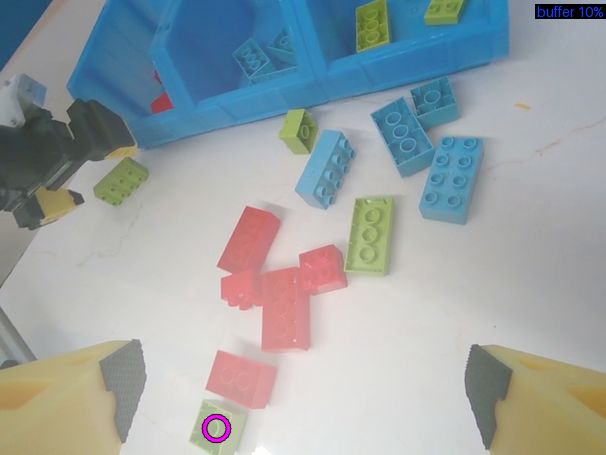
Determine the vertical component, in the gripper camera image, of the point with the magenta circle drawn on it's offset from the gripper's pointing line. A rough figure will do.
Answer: You need 0.20 m down.
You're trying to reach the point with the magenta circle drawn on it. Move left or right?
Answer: The answer is left.
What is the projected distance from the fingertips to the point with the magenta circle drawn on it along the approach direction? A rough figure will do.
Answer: About 0.12 m.
